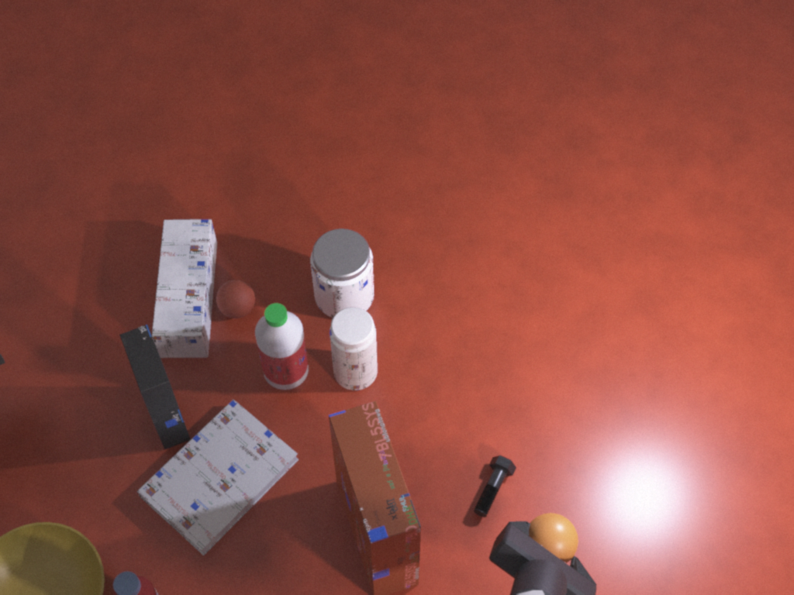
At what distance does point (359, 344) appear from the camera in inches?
65.12

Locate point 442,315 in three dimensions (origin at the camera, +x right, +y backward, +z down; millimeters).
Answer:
(68, -1834, 27)

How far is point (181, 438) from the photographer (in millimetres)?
1719

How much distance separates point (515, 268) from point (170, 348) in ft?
1.740

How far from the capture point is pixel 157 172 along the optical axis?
6.457 feet

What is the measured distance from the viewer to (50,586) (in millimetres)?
1625

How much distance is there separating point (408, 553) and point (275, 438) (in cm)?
30.1

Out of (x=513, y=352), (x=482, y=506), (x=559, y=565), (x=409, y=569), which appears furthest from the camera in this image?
(x=513, y=352)

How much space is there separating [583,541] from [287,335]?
0.486 m

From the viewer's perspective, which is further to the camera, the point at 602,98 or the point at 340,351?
the point at 602,98

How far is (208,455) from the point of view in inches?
66.91

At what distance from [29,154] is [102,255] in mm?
239

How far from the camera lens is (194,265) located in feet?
5.908

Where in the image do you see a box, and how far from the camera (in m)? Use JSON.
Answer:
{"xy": [184, 289], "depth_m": 1.780}

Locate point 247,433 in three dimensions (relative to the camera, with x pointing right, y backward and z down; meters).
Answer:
(-0.208, -1.716, 0.190)

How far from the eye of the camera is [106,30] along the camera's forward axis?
2119 millimetres

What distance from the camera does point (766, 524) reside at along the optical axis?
1669mm

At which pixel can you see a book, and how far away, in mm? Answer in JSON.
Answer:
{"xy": [218, 476], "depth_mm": 1684}

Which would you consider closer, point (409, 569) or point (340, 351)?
point (409, 569)
